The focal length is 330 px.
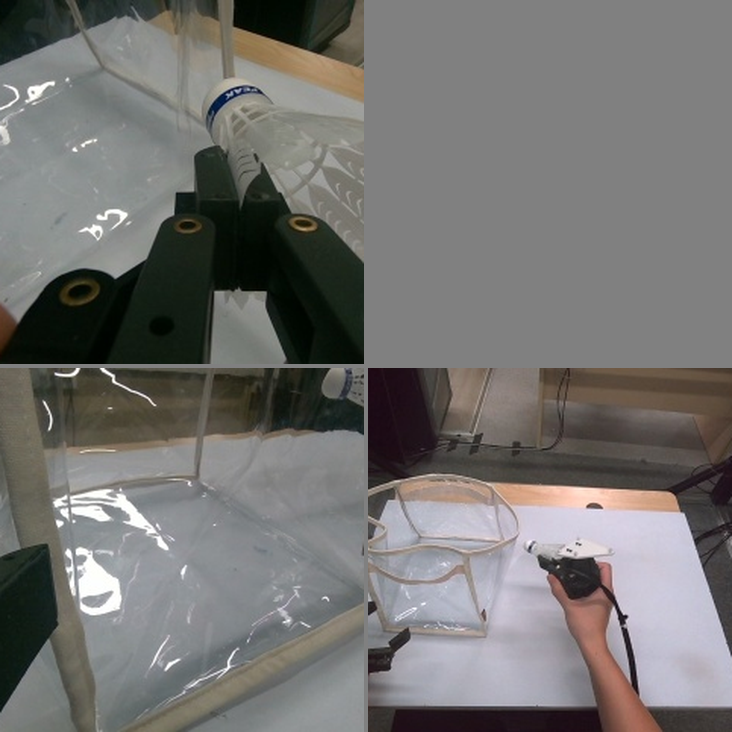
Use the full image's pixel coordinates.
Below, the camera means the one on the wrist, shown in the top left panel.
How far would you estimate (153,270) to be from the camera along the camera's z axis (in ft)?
0.202

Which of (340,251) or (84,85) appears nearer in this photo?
(340,251)

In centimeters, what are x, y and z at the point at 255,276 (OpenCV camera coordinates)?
(1.9, 2.4, 8.4)

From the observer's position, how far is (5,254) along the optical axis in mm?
234

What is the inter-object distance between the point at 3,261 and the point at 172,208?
120mm

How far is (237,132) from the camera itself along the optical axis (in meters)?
0.138

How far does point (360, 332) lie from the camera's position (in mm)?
45

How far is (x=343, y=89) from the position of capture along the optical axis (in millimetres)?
359

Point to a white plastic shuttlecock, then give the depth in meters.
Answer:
[259, 129], 0.129 meters

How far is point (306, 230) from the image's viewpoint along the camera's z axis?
7.2 centimetres

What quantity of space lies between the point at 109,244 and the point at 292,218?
17.6 cm

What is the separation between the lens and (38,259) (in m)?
0.228

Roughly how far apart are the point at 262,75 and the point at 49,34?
28.3 cm

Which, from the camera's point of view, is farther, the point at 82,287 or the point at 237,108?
the point at 237,108

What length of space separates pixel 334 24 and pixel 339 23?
6.3 cm

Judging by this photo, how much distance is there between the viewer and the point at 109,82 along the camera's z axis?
14.81 inches

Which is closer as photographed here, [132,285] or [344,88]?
[132,285]

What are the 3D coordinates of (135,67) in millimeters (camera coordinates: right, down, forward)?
(-53, -133, 387)
